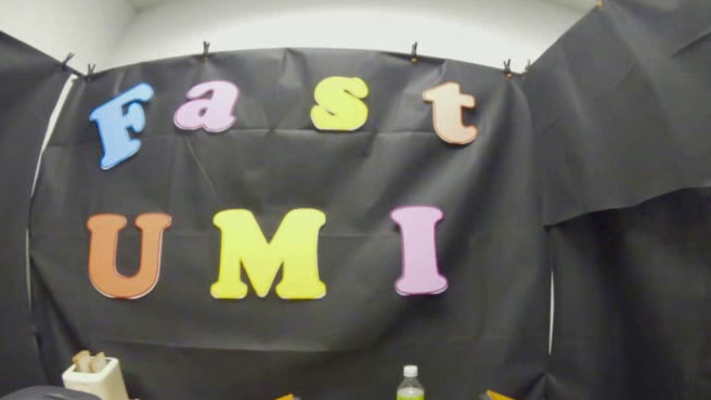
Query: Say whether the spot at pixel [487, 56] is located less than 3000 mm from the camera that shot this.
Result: yes
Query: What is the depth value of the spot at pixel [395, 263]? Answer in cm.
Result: Somewhere near 105.3 cm.
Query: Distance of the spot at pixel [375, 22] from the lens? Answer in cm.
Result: The spot at pixel [375, 22] sits about 149.0 cm away.
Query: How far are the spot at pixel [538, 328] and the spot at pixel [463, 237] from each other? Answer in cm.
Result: They're about 43.4 cm apart.
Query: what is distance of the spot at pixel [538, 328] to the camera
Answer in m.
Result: Somewhere near 0.954 m.
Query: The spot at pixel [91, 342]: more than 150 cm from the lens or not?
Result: no
